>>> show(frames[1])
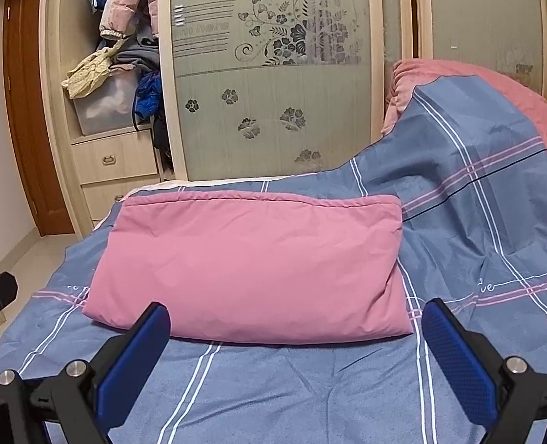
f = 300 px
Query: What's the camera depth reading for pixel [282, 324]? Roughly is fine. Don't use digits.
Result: Thirty-nine centimetres
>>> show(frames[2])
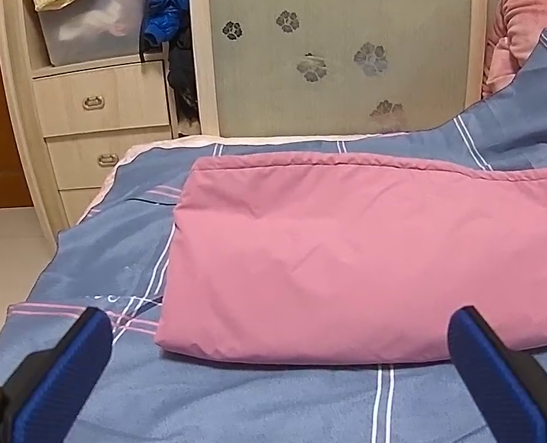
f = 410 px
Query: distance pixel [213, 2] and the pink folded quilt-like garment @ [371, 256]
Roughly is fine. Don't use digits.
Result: Eighty-one centimetres
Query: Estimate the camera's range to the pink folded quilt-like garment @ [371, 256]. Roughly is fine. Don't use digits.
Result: Forty-three centimetres
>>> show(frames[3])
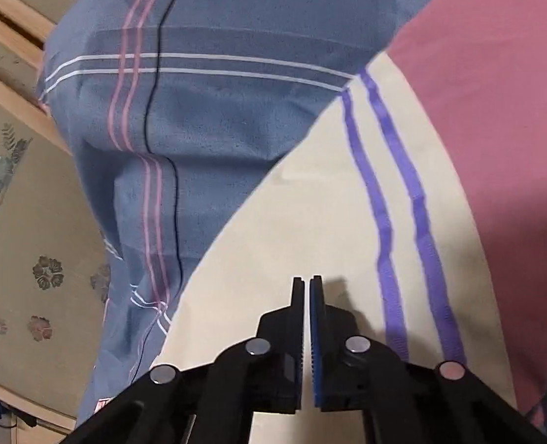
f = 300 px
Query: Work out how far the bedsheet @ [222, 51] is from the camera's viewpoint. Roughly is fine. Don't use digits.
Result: Twenty-three centimetres
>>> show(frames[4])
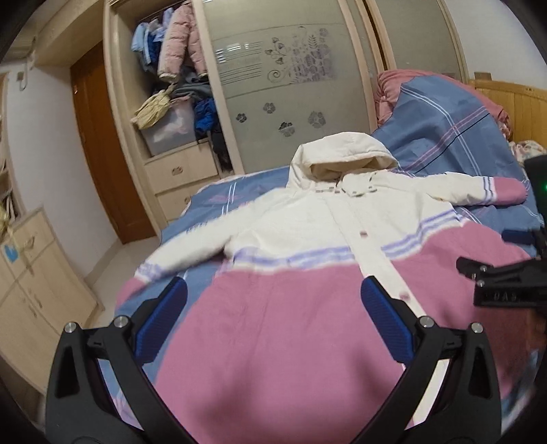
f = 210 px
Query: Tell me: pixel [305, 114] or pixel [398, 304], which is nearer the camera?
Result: Pixel [398, 304]
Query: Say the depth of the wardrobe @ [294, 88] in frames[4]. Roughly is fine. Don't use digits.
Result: Eighty-nine centimetres
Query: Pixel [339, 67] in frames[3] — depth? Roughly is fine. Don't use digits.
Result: Twenty-four centimetres
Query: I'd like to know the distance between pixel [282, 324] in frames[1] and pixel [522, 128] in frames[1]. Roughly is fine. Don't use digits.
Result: Sixty-nine centimetres
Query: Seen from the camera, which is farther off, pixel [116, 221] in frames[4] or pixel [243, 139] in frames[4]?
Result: Pixel [116, 221] in frames[4]
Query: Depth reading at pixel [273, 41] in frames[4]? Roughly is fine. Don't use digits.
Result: Seventy-six centimetres
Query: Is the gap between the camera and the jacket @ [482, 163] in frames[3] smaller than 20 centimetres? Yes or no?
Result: Yes
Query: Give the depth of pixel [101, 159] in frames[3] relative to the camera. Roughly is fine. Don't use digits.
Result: Twenty-eight centimetres
